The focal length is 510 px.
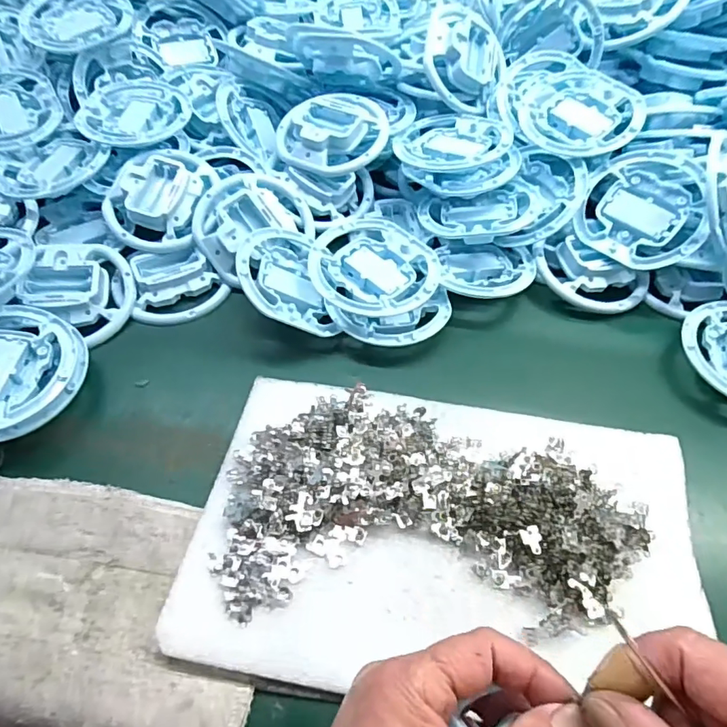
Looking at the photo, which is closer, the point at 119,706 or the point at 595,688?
the point at 595,688

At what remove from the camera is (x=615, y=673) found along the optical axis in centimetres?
19.8

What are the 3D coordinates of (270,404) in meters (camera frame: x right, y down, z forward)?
(-0.066, 0.029, 0.365)

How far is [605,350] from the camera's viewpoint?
1.441ft

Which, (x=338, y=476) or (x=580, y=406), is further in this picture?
(x=580, y=406)

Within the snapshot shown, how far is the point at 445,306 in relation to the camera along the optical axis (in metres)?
0.417

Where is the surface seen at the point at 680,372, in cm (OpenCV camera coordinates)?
(26.1, 0.8, 42.0)

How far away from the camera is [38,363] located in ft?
1.224

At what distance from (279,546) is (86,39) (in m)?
0.534

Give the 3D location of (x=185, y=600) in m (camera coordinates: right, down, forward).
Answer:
(-0.100, 0.132, 0.285)

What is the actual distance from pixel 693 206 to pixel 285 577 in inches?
16.79

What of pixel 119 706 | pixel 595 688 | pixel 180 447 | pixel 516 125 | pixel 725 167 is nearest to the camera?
pixel 595 688

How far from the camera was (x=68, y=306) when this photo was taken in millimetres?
408

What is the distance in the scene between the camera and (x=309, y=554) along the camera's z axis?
11.95 inches

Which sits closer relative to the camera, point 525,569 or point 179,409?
point 525,569

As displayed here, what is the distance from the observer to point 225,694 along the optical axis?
0.884 ft

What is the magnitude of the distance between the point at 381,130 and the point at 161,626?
425 millimetres

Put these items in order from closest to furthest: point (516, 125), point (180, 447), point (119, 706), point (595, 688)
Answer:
point (595, 688)
point (119, 706)
point (180, 447)
point (516, 125)

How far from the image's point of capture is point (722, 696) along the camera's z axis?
6.86 inches

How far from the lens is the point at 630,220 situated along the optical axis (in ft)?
1.454

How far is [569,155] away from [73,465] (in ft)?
1.555

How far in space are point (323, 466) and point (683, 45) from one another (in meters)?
0.540

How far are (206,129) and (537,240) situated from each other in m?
0.355
